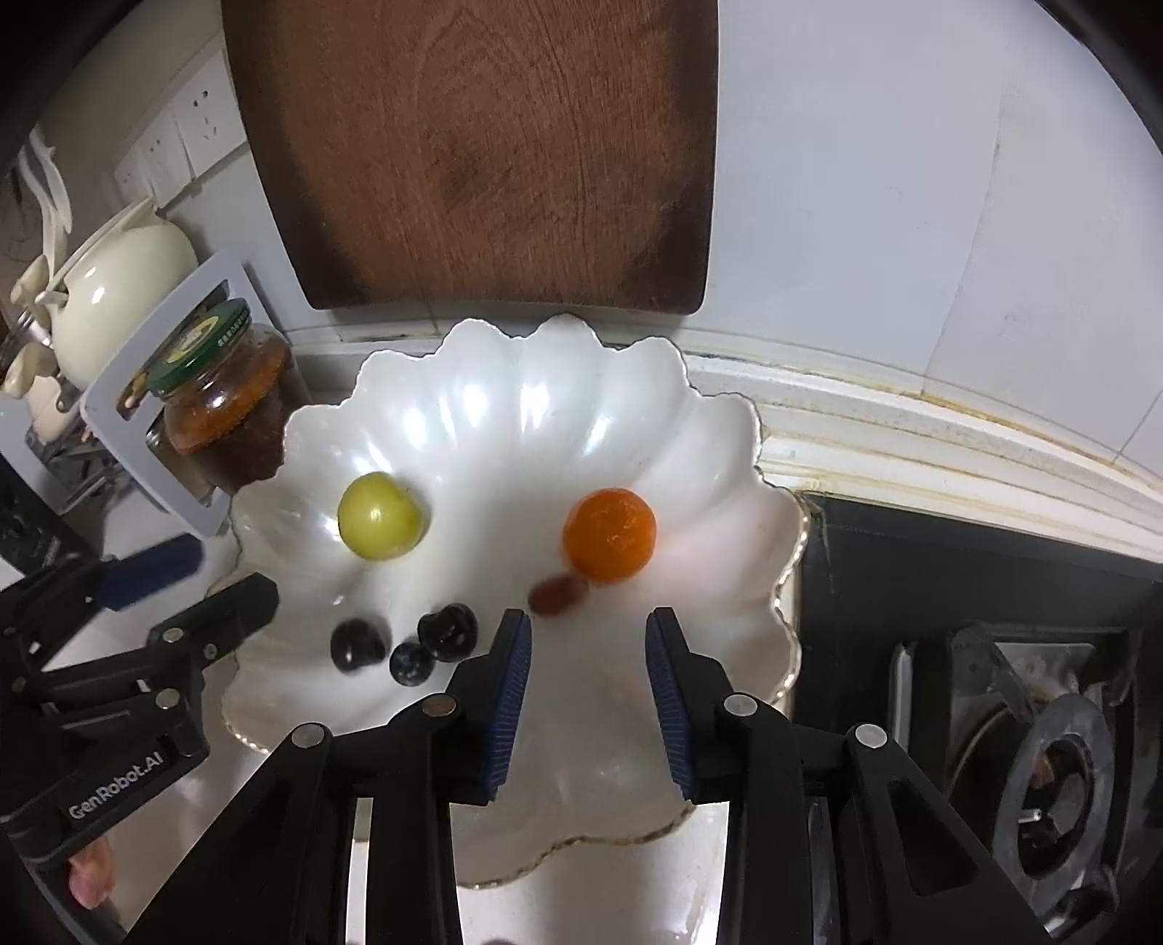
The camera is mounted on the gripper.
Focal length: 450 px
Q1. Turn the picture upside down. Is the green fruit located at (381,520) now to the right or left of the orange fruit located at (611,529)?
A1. right

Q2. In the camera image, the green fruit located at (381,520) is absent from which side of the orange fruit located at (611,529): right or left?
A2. right

